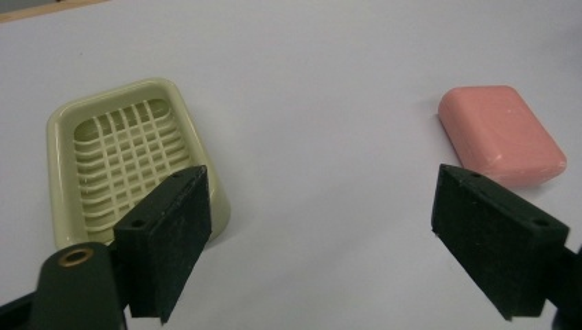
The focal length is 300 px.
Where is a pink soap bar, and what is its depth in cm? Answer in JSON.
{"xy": [505, 147], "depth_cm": 18.7}
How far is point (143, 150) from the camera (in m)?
0.20
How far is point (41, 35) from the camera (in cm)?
29.6
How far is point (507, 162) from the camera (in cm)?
18.2
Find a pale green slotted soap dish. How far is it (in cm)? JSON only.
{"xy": [124, 140], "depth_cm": 20.0}
